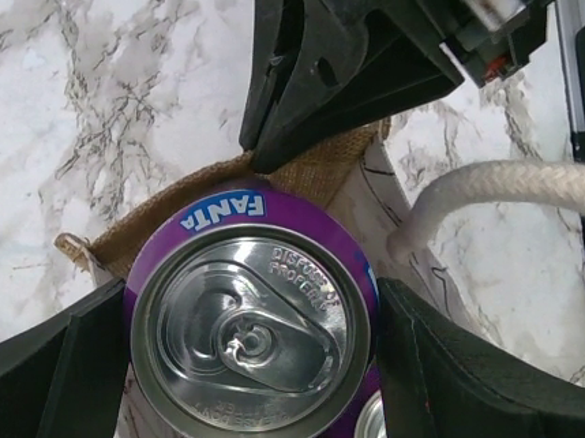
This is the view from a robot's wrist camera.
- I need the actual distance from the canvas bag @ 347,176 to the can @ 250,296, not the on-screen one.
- 13.7cm
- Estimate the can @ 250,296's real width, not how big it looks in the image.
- 5.9cm
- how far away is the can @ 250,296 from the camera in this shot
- 11.9cm
